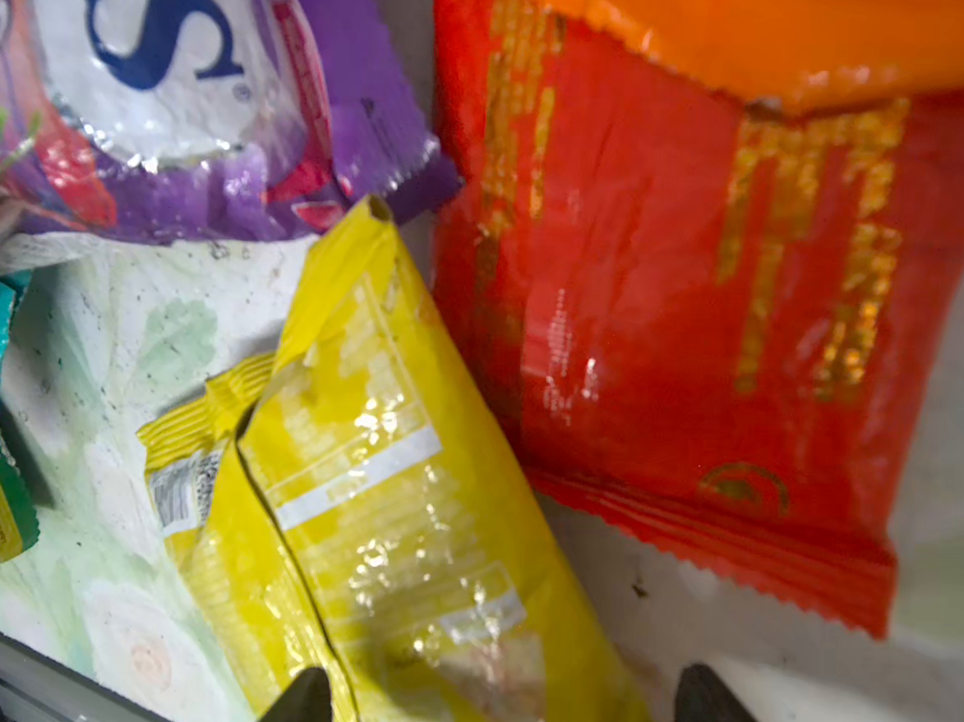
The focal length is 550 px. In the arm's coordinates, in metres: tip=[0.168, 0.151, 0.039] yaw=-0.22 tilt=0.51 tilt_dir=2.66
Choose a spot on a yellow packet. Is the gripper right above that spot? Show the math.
Yellow packet: at (505, 720)
Going straight down, the gripper lands at: (497, 699)
Error right in the picture ≈ 0.004 m
Error up in the picture ≈ 0.001 m
Picture right, in the arm's axes = (cos(yaw), sin(yaw)) = (cos(-0.22), sin(-0.22)) = (0.976, -0.218)
Picture up, in the arm's axes = (-sin(yaw), cos(yaw)) = (0.218, 0.976)
Move = error right × picture right + error up × picture up = 0.004 × (0.976, -0.218) + 0.001 × (0.218, 0.976) = (0.004, 0.000) m
Target = tip + move = (0.168, 0.151) + (0.004, 0.000) = (0.172, 0.151) m
Length of the move = √(0.004² + 0.000²) = 0.004 m
Lined up (within 0.02 m)? 0.004 < 0.02, so yes
